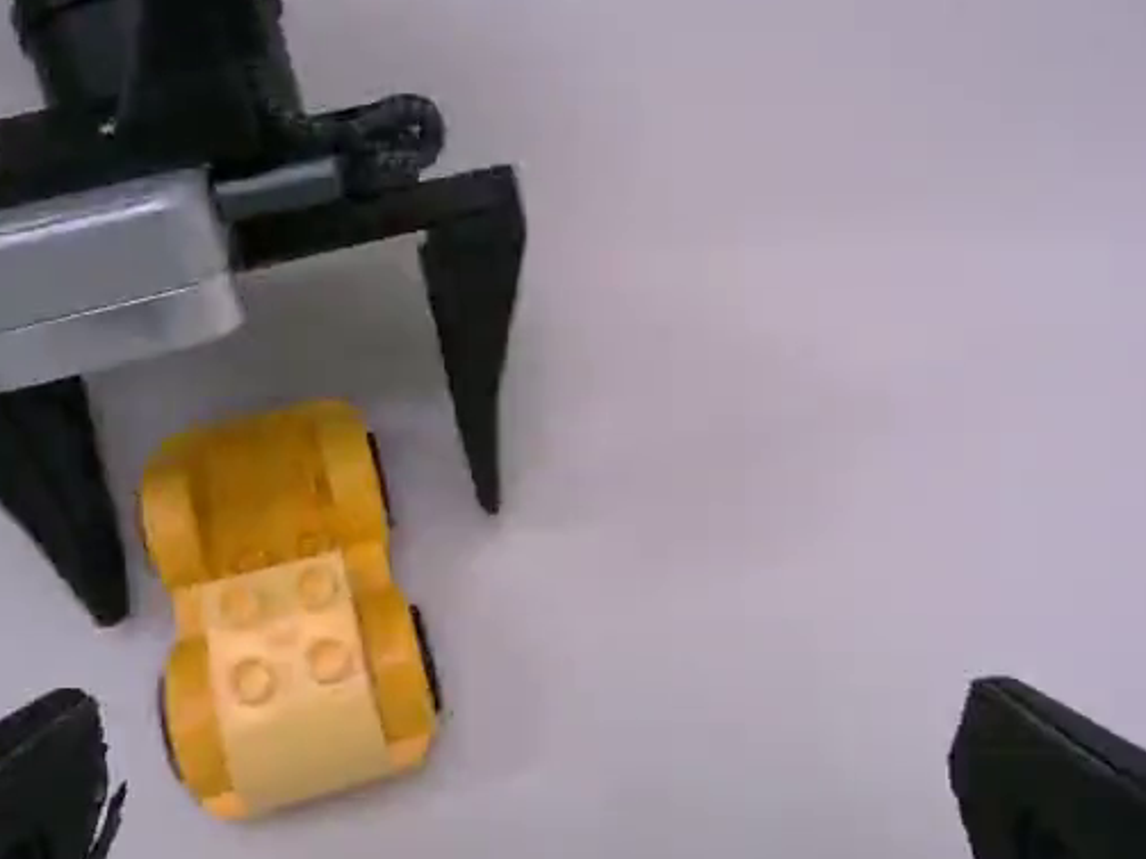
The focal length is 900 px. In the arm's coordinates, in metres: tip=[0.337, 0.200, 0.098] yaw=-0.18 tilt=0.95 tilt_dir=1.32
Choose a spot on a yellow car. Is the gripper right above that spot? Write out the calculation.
Yellow car: pixel (301, 680)
Going straight down, the gripper lands at: (478, 818)
Error right in the image ≈ -0.040 m
Error up in the image ≈ 0.024 m
Image right, in the arm's axes = (cos(yaw), sin(yaw)) = (cos(-0.18), sin(-0.18)) = (0.984, -0.179)
Image up, in the arm's axes = (-sin(yaw), cos(yaw)) = (0.179, 0.984)
Move = error right × image right + error up × image up = -0.040 × (0.984, -0.179) + 0.024 × (0.179, 0.984) = (-0.035, 0.031) m
New position = tip + move = (0.337, 0.200) + (-0.035, 0.031) = (0.302, 0.231) m
Distance to move = √((-0.035)² + 0.031²) = 0.047 m
Lined up (within 0.02 m)? 0.047 ≥ 0.02, so no
